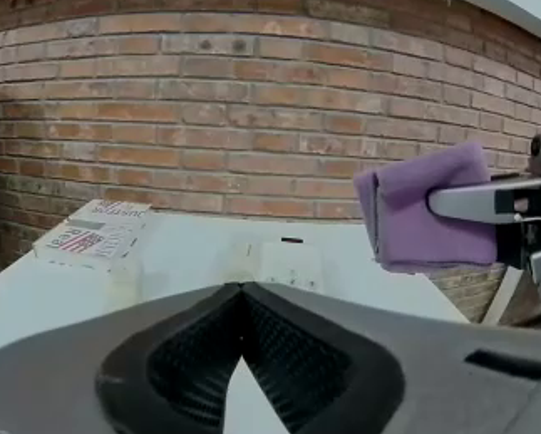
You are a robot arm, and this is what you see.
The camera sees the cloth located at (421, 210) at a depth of 0.229 m.
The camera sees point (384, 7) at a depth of 0.513 m.
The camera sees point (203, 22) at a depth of 0.485 m.
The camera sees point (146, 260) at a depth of 0.462 m.
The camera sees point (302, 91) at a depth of 0.583 m.
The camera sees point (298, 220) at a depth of 0.720 m.
